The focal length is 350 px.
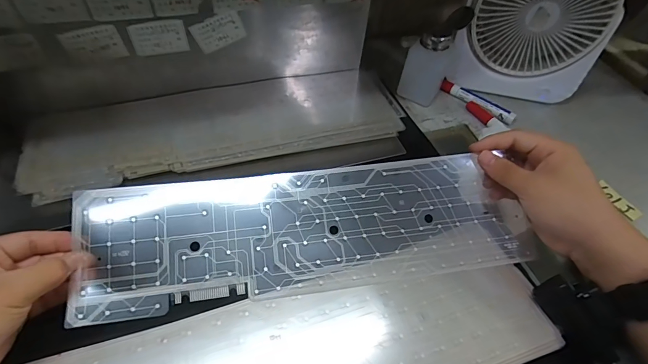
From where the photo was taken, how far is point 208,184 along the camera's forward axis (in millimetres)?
332

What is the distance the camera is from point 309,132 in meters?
0.441

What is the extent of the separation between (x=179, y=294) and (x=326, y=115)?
0.278m

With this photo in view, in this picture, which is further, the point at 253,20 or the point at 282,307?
the point at 253,20

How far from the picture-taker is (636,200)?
45.2cm

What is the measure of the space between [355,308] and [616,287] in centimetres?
21.2

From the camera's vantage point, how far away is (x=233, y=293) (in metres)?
0.301

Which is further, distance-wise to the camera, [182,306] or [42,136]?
[42,136]

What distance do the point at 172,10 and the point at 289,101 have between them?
6.72 inches

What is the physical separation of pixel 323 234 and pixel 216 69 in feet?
0.933

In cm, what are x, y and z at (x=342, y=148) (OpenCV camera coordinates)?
(2.3, -4.2, 44.2)

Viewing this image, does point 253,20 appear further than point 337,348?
Yes

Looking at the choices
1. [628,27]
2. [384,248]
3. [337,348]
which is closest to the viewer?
[337,348]

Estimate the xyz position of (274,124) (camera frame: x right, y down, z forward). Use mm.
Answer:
(-62, -72, 445)

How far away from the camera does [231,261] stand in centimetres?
30.9

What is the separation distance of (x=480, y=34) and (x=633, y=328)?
15.81 inches

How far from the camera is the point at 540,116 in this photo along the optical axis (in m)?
0.531

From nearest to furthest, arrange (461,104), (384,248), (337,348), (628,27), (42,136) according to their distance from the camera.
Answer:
(337,348)
(384,248)
(42,136)
(461,104)
(628,27)

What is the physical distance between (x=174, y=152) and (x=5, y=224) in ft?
0.612

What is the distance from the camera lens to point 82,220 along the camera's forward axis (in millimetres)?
299

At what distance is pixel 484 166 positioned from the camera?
0.340 m

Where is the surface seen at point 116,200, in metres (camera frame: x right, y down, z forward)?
(-0.182, 0.016, 0.310)

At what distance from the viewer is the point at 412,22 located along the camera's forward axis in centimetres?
65.2
